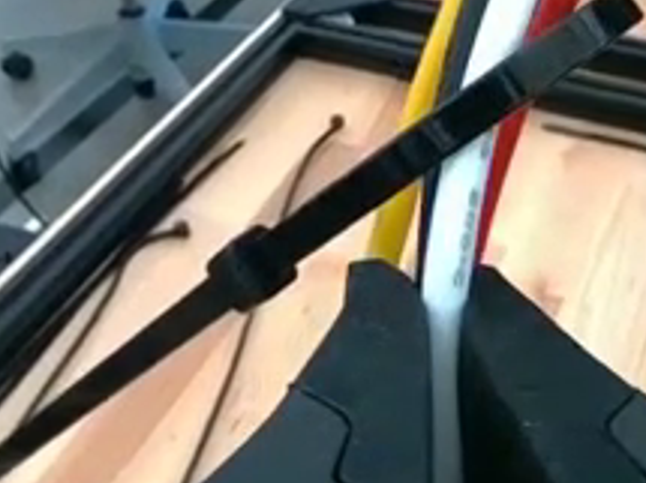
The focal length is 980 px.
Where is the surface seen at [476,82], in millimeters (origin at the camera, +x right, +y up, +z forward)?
(15, 16, 94)

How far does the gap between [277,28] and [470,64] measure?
547 mm

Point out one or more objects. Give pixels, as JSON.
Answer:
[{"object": "black ziptie", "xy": [422, 145]}]

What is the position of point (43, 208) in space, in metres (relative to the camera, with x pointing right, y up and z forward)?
(-0.518, 0.065, 1.832)

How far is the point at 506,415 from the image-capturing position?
0.08 metres

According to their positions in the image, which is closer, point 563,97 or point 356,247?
point 356,247

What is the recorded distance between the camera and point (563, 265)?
48.4cm

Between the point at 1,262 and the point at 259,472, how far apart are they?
2.890 feet

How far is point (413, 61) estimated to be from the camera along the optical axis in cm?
60.4

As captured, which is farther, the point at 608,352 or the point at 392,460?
the point at 608,352

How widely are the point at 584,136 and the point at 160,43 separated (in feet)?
5.10

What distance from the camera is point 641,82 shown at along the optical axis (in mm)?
581

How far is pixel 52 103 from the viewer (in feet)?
6.44

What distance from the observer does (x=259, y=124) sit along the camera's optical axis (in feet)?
1.91

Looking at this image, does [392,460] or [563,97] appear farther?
[563,97]

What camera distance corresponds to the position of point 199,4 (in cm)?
230.8

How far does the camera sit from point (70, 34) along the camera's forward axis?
2.14 meters

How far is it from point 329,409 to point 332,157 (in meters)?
0.49
